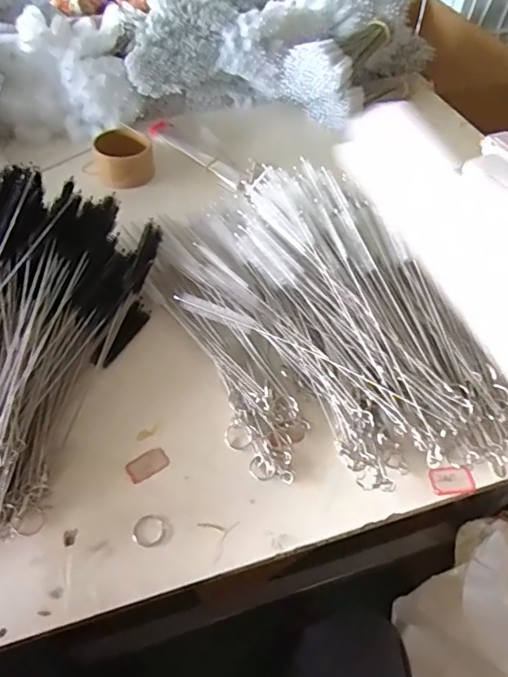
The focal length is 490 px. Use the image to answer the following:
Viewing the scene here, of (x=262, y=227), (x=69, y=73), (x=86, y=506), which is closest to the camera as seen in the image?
(x=86, y=506)

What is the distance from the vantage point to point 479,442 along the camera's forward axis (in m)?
0.450

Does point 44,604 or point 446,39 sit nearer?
point 44,604

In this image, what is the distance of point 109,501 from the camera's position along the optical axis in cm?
42.3

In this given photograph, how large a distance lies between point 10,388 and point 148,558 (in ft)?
0.598

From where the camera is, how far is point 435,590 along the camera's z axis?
616 mm

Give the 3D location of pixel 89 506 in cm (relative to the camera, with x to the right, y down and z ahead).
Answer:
(-14.0, 14.3, 41.9)

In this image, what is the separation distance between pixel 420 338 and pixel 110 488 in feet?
1.050

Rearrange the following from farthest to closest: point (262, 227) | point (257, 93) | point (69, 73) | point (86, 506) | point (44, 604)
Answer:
point (257, 93) > point (69, 73) > point (262, 227) > point (86, 506) > point (44, 604)

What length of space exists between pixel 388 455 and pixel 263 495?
11.6 cm

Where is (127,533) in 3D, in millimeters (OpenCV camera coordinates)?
(-105, 162, 409)

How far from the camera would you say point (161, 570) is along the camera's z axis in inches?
15.27

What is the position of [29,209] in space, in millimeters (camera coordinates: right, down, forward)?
(-215, -124, 473)

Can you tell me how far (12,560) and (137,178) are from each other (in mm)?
494

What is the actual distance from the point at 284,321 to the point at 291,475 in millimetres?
161

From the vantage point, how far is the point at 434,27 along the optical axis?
4.379 ft

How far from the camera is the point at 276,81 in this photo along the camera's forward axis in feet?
2.516

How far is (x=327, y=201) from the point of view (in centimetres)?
54.0

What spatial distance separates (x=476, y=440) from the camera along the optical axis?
451 mm

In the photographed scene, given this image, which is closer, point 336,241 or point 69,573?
point 69,573

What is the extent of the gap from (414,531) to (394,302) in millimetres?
610

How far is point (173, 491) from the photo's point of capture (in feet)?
1.407

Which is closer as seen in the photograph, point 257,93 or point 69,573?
point 69,573
